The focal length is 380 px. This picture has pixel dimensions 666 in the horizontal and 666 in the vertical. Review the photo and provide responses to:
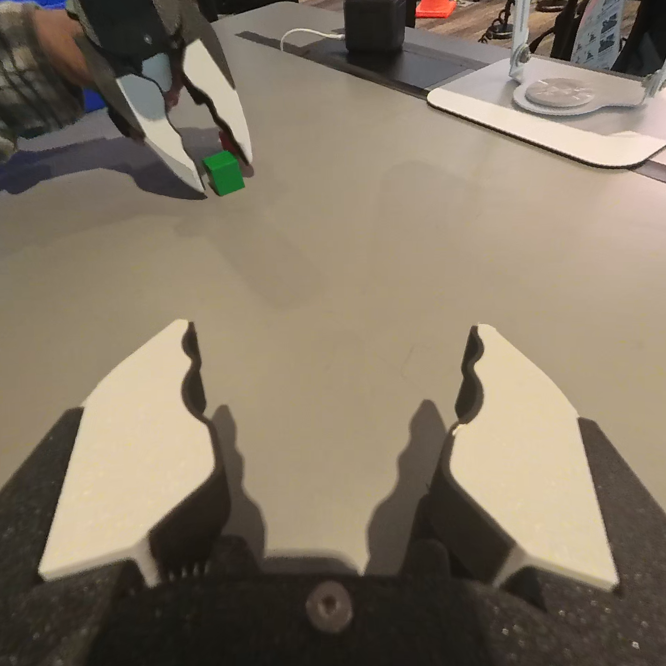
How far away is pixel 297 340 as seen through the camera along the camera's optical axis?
23.1 cm

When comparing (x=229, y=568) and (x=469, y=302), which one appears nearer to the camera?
(x=229, y=568)

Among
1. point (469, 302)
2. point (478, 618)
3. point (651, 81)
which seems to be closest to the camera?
point (478, 618)

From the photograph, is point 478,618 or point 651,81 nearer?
point 478,618

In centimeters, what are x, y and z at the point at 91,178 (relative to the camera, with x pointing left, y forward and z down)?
(24.4, 38.8, -15.6)

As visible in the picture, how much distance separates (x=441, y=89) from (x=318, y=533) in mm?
463

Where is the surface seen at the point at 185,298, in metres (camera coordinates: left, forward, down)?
(0.103, 0.264, -0.024)

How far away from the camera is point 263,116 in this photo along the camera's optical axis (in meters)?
0.443

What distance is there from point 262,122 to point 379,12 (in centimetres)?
22.8

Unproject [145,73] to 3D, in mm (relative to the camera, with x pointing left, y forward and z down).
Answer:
(145, 300, -201)

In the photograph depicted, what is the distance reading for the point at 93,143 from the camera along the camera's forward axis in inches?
17.35

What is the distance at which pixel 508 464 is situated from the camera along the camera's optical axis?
0.073 m

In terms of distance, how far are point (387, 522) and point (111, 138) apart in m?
0.502

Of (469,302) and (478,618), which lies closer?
(478,618)

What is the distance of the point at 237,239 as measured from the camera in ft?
0.985

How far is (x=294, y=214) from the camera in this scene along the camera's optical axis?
315mm

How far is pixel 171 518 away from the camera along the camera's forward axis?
0.062m

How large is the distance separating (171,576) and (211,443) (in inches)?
0.92

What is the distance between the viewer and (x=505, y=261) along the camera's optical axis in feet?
0.838

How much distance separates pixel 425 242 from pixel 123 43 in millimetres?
262

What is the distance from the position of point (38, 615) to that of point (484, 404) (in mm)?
87

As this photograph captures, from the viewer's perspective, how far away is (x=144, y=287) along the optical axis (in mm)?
276

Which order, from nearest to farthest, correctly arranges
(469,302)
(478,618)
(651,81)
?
(478,618), (469,302), (651,81)
